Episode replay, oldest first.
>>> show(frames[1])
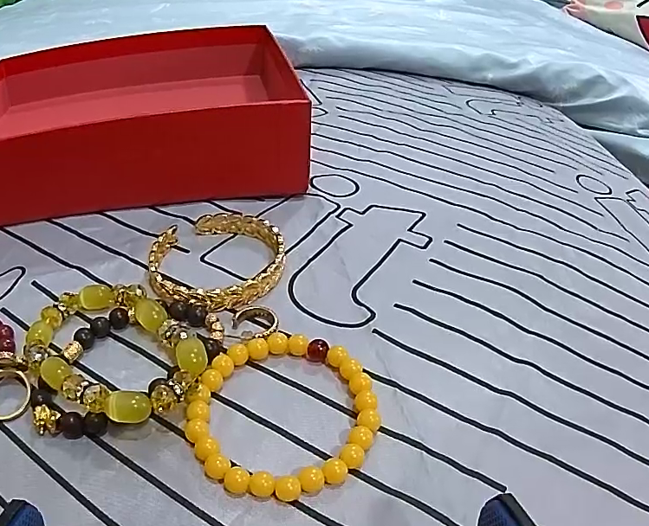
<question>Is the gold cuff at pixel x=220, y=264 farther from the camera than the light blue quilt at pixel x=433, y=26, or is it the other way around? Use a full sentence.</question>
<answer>In terms of distance to the camera, between the gold cuff at pixel x=220, y=264 and the light blue quilt at pixel x=433, y=26 the larger belongs to the light blue quilt.</answer>
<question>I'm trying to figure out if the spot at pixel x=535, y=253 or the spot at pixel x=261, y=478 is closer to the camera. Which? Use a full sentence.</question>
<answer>Of the spot at pixel x=535, y=253 and the spot at pixel x=261, y=478, the camera is closer to the spot at pixel x=261, y=478.</answer>
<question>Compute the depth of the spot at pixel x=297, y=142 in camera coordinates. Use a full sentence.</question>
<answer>The z-distance from the camera to the spot at pixel x=297, y=142 is 25.7 cm.</answer>
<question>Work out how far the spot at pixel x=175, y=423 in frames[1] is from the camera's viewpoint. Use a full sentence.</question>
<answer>Relative to the camera, the spot at pixel x=175, y=423 in frames[1] sits at a depth of 16.0 cm.</answer>
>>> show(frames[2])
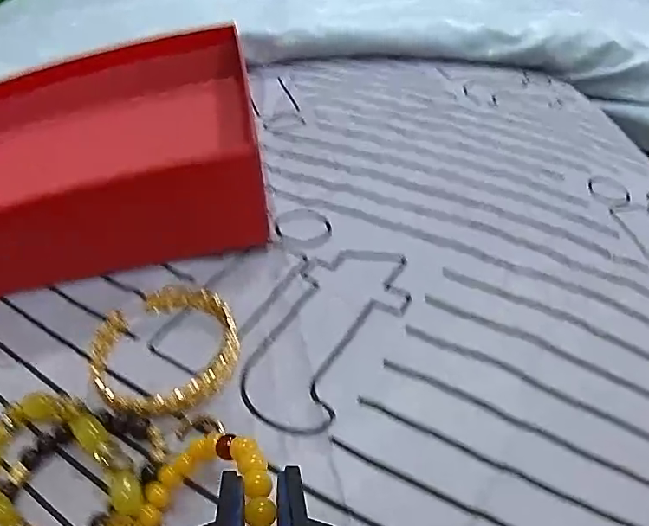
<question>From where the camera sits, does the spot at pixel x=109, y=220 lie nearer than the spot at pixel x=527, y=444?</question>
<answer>no</answer>
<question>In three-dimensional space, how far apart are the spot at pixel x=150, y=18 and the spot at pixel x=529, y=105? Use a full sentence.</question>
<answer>The estimated distance from the spot at pixel x=529, y=105 to the spot at pixel x=150, y=18 is 37.3 cm.</answer>
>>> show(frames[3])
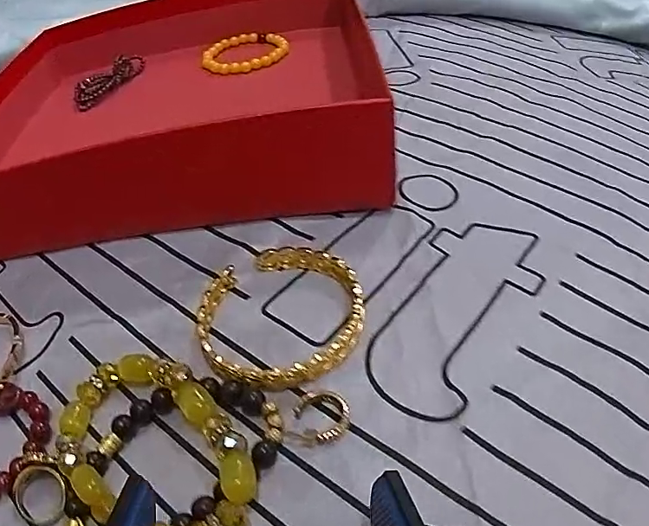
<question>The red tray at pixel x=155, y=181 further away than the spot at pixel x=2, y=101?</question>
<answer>no</answer>
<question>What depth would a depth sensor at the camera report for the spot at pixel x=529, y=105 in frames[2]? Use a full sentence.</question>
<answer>From where the picture was taken, the spot at pixel x=529, y=105 in frames[2] is about 36.7 cm away.</answer>
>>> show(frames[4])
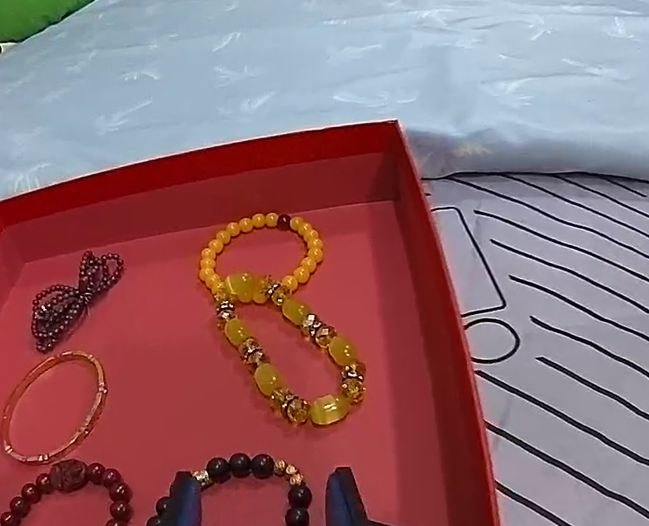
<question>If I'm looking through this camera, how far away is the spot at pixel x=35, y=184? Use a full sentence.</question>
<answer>The spot at pixel x=35, y=184 has a depth from the camera of 31.0 cm.</answer>
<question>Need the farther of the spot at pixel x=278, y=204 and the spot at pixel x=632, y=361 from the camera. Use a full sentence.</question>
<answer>As for the spot at pixel x=278, y=204 and the spot at pixel x=632, y=361, the farther away is the spot at pixel x=278, y=204.</answer>
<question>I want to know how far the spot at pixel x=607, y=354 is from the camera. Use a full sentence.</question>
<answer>The range from the camera to the spot at pixel x=607, y=354 is 19.6 cm.</answer>
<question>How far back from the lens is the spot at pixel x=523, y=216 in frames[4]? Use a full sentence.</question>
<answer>From where the picture was taken, the spot at pixel x=523, y=216 in frames[4] is about 26.6 cm away.</answer>
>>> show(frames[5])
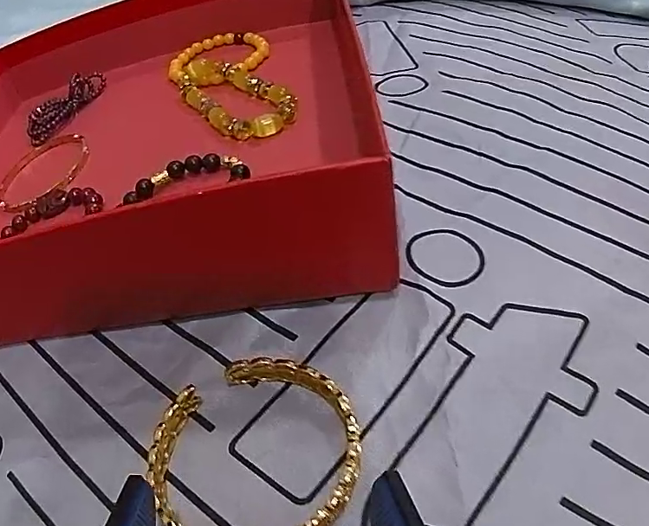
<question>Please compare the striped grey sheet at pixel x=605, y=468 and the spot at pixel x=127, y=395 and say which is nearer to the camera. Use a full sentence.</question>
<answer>Of the striped grey sheet at pixel x=605, y=468 and the spot at pixel x=127, y=395, nearest the camera position is the striped grey sheet at pixel x=605, y=468.</answer>
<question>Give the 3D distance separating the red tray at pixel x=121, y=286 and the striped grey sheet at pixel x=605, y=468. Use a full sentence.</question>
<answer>distance from the red tray at pixel x=121, y=286 to the striped grey sheet at pixel x=605, y=468 is roughly 15.1 cm</answer>
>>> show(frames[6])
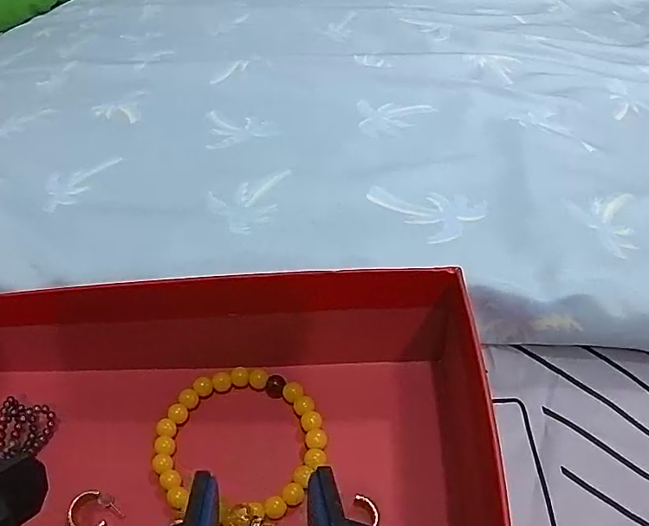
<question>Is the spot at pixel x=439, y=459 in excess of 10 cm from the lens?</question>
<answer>yes</answer>
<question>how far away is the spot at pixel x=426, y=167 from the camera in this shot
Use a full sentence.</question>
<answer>Relative to the camera, the spot at pixel x=426, y=167 sits at a depth of 25.1 cm.</answer>
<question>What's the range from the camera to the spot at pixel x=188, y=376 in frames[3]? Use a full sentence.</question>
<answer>The spot at pixel x=188, y=376 in frames[3] is at a depth of 16.4 cm.</answer>
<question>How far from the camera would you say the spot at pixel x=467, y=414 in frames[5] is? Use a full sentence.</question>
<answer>Looking through the camera, the spot at pixel x=467, y=414 in frames[5] is about 13.8 cm away.</answer>
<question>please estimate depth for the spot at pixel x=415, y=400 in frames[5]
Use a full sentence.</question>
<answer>The depth of the spot at pixel x=415, y=400 in frames[5] is 14.4 cm.</answer>
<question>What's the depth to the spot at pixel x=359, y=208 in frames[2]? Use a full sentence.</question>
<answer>The spot at pixel x=359, y=208 in frames[2] appears at a camera distance of 26.5 cm.</answer>
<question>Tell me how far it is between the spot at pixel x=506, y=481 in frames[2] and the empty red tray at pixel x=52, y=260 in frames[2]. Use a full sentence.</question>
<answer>Measured in 3D, the distance from the spot at pixel x=506, y=481 in frames[2] to the empty red tray at pixel x=52, y=260 in frames[2] is 20.7 cm.</answer>
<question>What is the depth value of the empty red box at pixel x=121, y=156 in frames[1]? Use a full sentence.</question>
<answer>The distance from the camera to the empty red box at pixel x=121, y=156 in frames[1] is 24.2 cm.</answer>
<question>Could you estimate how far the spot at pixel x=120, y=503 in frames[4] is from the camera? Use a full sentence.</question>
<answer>The camera sees the spot at pixel x=120, y=503 in frames[4] at a depth of 17.1 cm.</answer>
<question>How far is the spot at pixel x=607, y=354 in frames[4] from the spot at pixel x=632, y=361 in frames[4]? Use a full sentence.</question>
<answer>The actual distance between the spot at pixel x=607, y=354 in frames[4] and the spot at pixel x=632, y=361 in frames[4] is close to 1.2 cm.</answer>
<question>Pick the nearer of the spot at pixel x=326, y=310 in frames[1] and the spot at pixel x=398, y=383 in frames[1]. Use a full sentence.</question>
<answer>In the comparison between the spot at pixel x=326, y=310 in frames[1] and the spot at pixel x=398, y=383 in frames[1], the closer to the camera is the spot at pixel x=398, y=383 in frames[1].</answer>
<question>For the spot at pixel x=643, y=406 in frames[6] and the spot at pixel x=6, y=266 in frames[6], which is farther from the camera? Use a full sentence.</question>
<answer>Of the spot at pixel x=643, y=406 in frames[6] and the spot at pixel x=6, y=266 in frames[6], the more distant from the viewpoint is the spot at pixel x=6, y=266 in frames[6].</answer>
